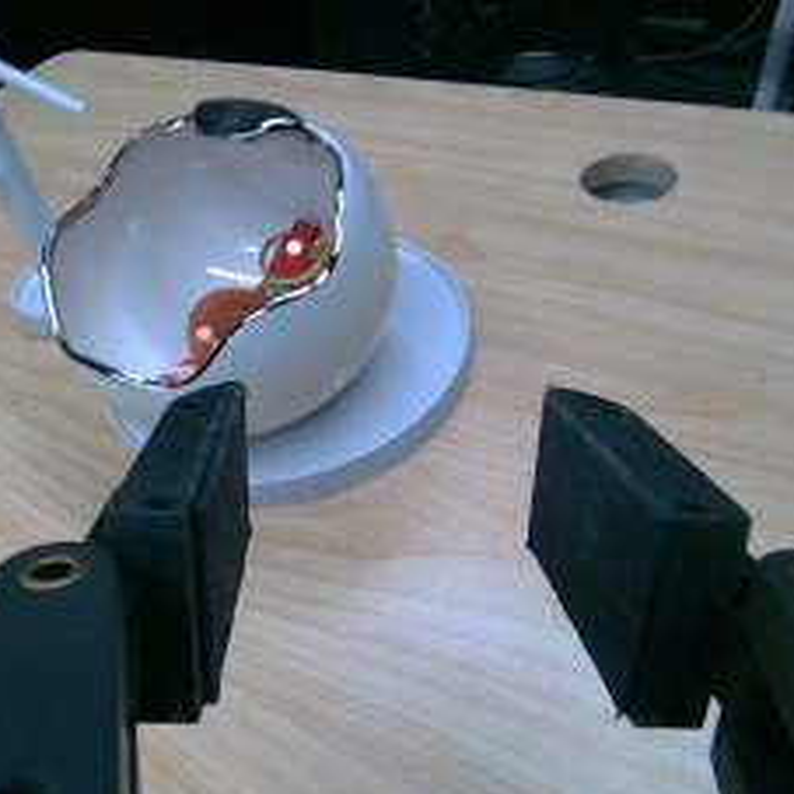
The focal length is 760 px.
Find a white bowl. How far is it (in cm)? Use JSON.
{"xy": [236, 173], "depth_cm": 33.2}
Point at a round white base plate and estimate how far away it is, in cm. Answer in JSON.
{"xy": [341, 445], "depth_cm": 29.7}
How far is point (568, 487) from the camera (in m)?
0.09
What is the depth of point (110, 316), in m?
0.32
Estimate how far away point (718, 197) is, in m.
0.38
